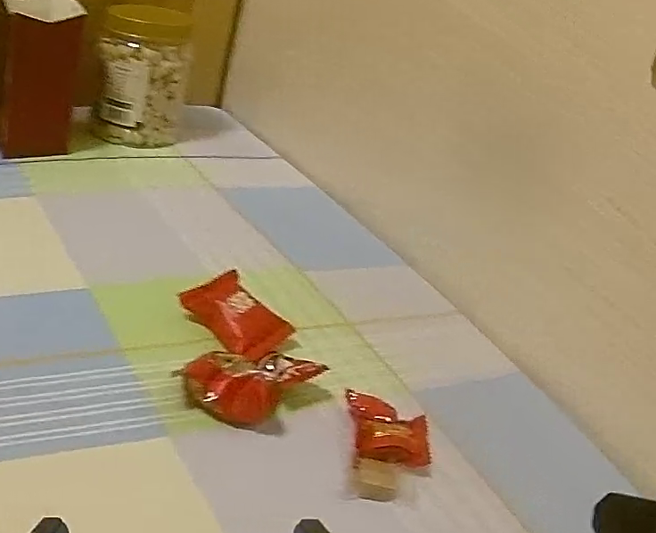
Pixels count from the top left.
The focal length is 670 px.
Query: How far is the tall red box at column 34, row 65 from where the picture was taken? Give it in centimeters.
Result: 54.1 centimeters
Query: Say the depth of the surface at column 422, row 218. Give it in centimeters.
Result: 59.8 centimeters
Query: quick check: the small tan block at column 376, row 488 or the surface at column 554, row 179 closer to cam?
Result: the small tan block at column 376, row 488
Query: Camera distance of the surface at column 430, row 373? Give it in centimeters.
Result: 47.3 centimeters
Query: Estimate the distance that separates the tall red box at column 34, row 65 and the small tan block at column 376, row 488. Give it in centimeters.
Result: 45.9 centimeters
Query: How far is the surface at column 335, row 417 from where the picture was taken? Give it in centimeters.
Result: 40.1 centimeters
